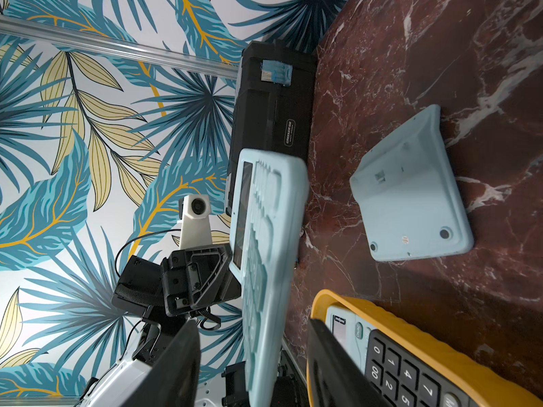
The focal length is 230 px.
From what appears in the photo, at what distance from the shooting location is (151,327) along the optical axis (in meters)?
0.340

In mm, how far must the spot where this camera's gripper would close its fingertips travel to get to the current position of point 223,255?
150

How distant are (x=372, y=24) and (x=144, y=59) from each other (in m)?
0.656

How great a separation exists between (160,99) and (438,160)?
75.3cm

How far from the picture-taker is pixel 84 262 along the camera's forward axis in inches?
25.23

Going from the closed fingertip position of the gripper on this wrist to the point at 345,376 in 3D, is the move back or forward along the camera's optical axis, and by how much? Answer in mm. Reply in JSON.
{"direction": "back", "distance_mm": 28}

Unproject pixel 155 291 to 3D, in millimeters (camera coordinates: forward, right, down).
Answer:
(311, -165, 117)

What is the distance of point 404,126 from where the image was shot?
0.283 m

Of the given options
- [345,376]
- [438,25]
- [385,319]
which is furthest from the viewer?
[438,25]

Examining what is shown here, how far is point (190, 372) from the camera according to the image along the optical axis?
0.081 metres

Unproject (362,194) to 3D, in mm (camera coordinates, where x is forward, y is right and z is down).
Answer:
(317, 119, -12)

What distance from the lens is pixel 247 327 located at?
143 millimetres

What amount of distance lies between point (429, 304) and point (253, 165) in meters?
0.224

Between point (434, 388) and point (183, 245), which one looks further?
point (183, 245)

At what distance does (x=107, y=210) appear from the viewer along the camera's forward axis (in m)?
0.657

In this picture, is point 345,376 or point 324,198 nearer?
point 345,376

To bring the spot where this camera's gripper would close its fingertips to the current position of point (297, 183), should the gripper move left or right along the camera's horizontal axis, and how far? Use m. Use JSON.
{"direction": "right", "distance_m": 0.018}

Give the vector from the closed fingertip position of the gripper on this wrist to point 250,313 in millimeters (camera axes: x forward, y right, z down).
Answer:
(45, -5, 14)

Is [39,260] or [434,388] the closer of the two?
[434,388]

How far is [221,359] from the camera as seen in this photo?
2.509 feet

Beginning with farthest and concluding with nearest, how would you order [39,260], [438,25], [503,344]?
1. [39,260]
2. [438,25]
3. [503,344]

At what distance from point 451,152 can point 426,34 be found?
0.465 ft

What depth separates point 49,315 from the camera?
24.28 inches

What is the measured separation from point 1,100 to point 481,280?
3.509 feet

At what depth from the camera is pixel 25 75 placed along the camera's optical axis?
0.596 metres

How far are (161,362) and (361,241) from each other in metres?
0.332

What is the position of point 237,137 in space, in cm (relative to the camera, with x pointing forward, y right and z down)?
(53.5, -8.4, -14.5)
